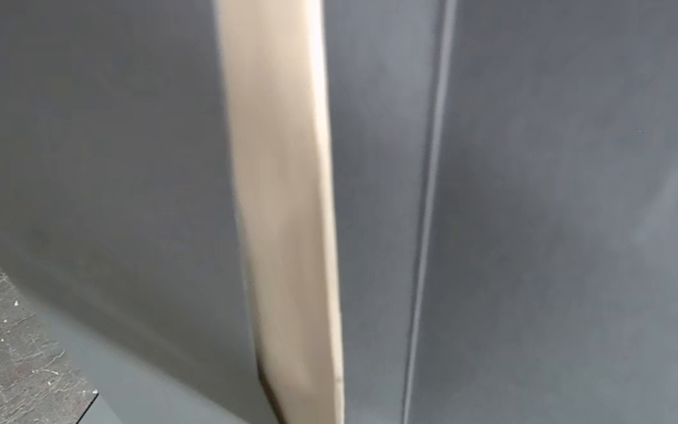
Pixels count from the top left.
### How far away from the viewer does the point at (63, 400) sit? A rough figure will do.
It's 32 cm away.

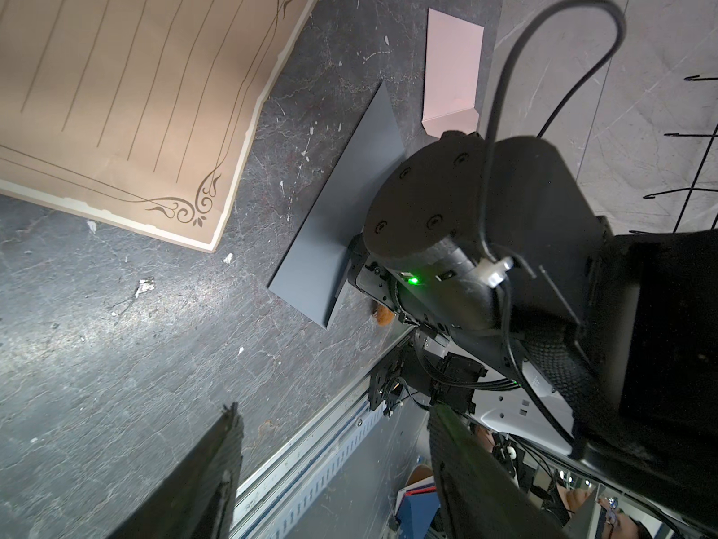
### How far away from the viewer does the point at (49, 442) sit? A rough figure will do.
It's 14 cm away.

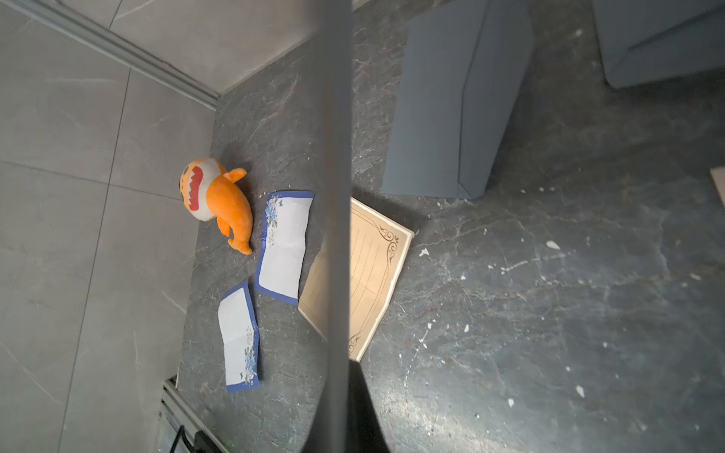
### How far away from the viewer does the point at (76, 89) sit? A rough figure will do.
It's 52 cm away.

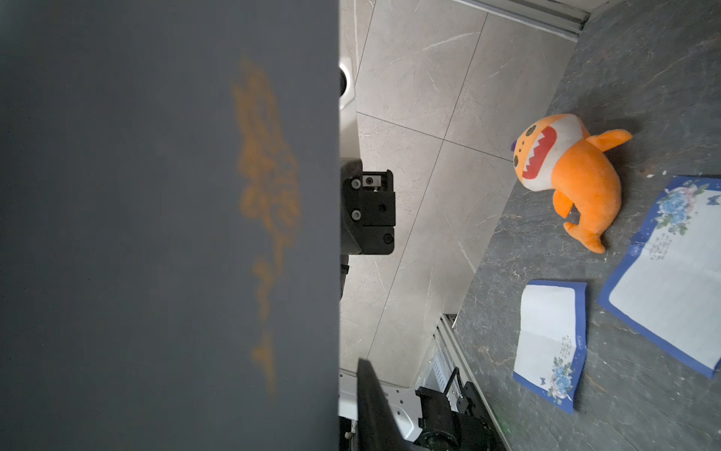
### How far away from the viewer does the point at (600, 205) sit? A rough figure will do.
It's 35 cm away.

